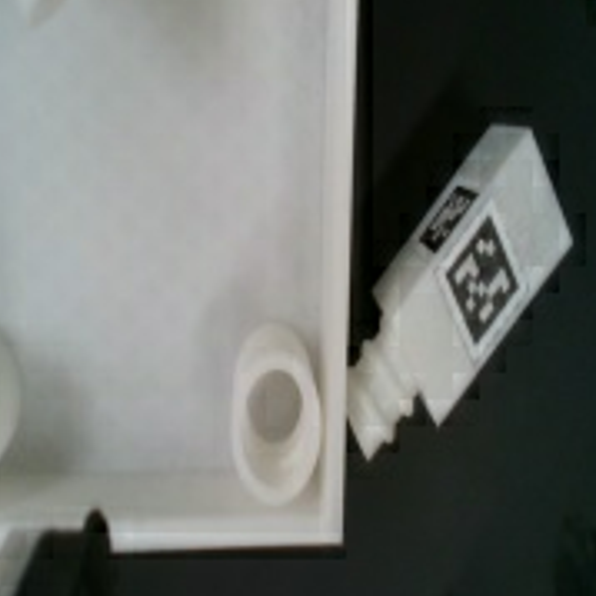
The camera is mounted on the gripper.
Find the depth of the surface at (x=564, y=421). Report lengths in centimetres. 23.4 centimetres
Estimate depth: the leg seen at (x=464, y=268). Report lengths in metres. 0.192 metres
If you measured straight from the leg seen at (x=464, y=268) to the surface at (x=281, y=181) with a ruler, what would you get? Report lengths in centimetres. 7.2 centimetres
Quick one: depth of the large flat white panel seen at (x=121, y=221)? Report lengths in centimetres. 20.3 centimetres
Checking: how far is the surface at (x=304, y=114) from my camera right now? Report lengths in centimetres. 20.5 centimetres
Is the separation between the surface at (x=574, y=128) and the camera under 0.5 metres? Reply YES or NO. YES
